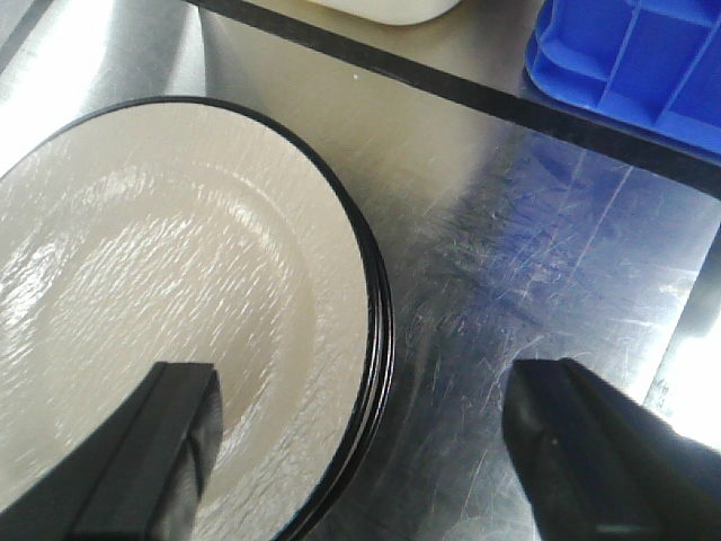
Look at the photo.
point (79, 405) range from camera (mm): 268
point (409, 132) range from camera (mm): 327
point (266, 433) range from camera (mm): 240
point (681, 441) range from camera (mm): 83
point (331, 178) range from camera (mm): 246
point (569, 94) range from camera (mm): 308
